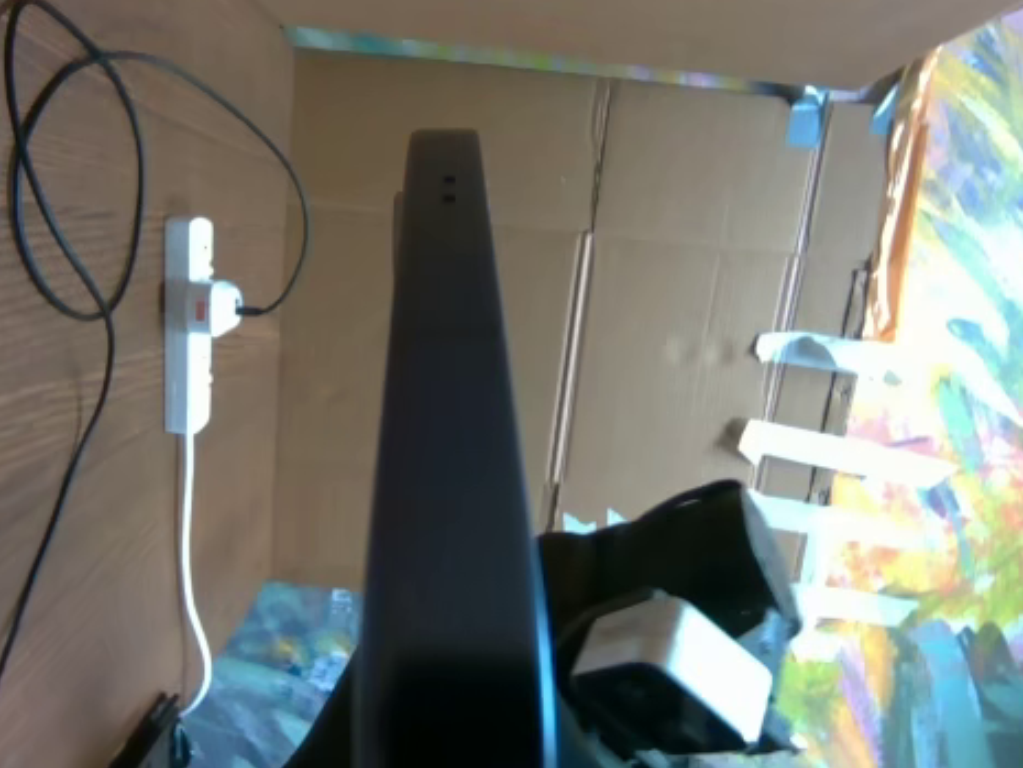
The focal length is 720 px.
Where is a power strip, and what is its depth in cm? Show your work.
Position in the image: (199, 298)
Edge pixels: (200, 430), (204, 219)
Size in the image = √((204 - 200)² + (430 - 219)²) = 211 px
Actual size ≈ 20.6 cm
Depth = focal length · actual size / size in the image = 720 · 20.6 / 211 = 70.3 cm
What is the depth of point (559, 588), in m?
0.316
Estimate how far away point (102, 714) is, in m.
0.616
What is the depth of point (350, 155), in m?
1.021
